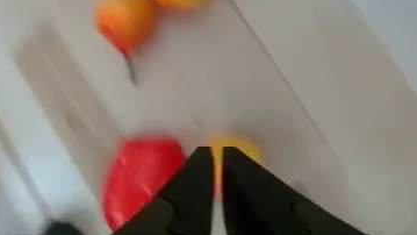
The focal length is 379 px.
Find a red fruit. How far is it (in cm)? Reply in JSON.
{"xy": [138, 177], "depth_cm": 19.6}
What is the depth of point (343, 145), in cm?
18.0
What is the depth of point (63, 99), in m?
0.230
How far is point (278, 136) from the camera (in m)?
0.190
